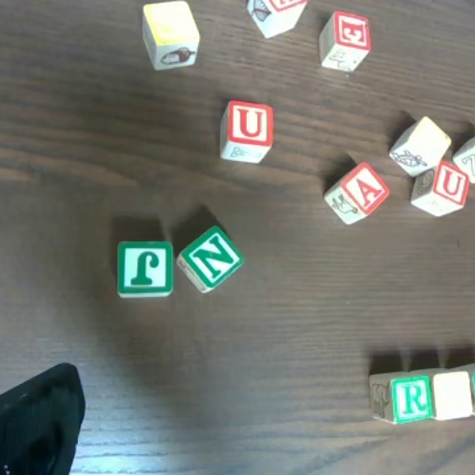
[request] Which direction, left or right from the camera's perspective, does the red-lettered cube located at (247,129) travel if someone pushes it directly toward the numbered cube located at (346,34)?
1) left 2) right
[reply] 2) right
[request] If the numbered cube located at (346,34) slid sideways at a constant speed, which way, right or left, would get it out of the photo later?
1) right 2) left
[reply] 2) left
